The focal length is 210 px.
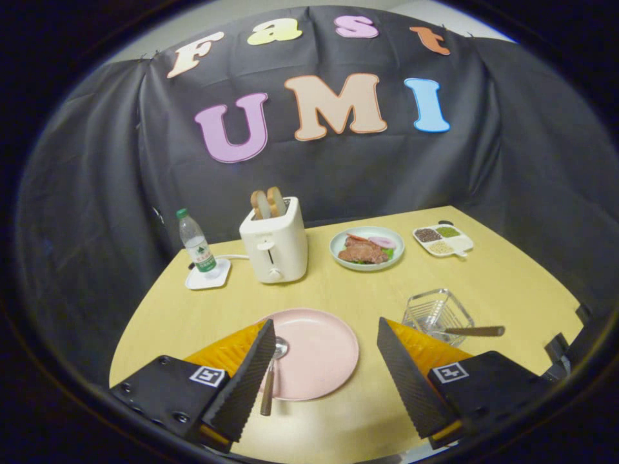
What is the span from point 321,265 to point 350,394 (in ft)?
1.235

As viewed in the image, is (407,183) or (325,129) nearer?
(325,129)

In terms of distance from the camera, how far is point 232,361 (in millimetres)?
84

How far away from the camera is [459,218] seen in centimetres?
64.9

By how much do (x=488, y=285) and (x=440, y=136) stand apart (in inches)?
27.14

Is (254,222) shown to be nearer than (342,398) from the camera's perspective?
No

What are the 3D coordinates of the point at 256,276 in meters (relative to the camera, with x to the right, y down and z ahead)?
(-0.135, 0.125, 0.508)

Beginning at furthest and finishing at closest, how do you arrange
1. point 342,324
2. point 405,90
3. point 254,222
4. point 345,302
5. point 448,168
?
point 448,168 → point 405,90 → point 254,222 → point 345,302 → point 342,324

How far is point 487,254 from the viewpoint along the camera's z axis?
43.1 cm

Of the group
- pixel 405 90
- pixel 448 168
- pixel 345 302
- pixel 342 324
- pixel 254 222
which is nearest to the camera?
pixel 342 324

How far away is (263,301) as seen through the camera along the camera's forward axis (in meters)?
0.455

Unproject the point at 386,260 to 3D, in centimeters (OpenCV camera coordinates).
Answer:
(17.7, 7.4, 46.1)

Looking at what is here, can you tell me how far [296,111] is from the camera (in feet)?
2.166

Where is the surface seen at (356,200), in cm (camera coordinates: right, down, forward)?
(18.4, -14.4, 81.7)

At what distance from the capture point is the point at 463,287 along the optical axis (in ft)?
1.180

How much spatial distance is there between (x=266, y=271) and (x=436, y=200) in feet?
2.454

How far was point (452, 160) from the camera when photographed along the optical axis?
68.6cm

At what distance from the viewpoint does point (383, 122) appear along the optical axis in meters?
0.668

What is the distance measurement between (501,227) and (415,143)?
2.259 ft

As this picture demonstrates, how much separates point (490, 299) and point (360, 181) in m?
0.646

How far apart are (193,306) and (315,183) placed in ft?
2.083

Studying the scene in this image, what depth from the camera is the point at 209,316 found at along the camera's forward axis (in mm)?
424

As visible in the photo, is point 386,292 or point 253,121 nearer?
point 386,292
